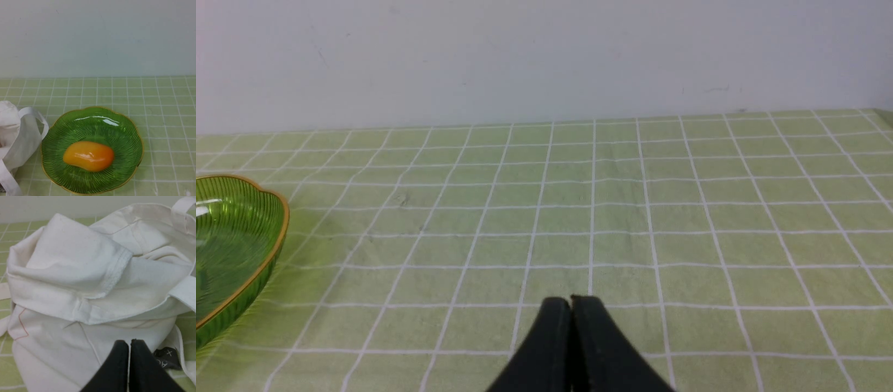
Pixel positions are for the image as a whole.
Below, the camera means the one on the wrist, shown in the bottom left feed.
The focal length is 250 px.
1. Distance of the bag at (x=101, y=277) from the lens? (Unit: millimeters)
About 206 mm
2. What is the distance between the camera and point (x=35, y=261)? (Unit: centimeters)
About 22.7 cm
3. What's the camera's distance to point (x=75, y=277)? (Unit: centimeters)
About 20.9 cm
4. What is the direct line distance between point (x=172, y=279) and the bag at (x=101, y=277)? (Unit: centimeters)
About 6.2 cm
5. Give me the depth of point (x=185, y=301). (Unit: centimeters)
About 17.5 cm
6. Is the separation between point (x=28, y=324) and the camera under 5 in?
Nope
